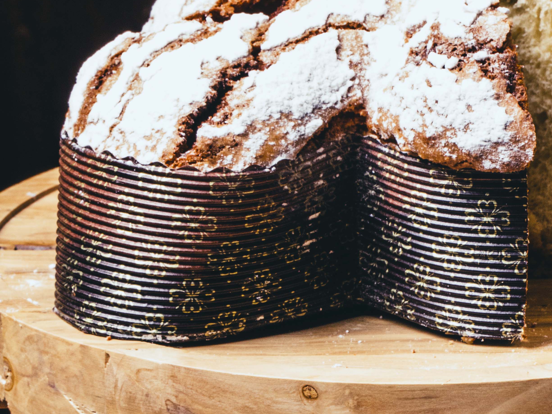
please estimate depth for the patterned paper liner located at (288, 246)
a. 149.8 cm b. 82.0 cm c. 273.7 cm
b. 82.0 cm
Depth to the spot at (210, 291), please.
a. 273.8 cm b. 79.7 cm c. 507.6 cm d. 147.7 cm
b. 79.7 cm
i need the depth for the spot at (137, 231)
a. 54.0 cm b. 117.9 cm c. 79.8 cm d. 174.3 cm
c. 79.8 cm
How long would a straight line from the patterned paper liner located at (288, 246) to the spot at (210, 291) be?
a. 1.8 cm b. 0.4 cm c. 0.8 cm d. 3.7 cm
d. 3.7 cm
quick q: the spot at (492, 130) under 100 cm from the cam?
a. No b. Yes
b. Yes
Compute the norm of the vector from the spot at (492, 130) to the spot at (137, 231).
a. 29.1 cm b. 19.3 cm c. 12.8 cm
c. 12.8 cm
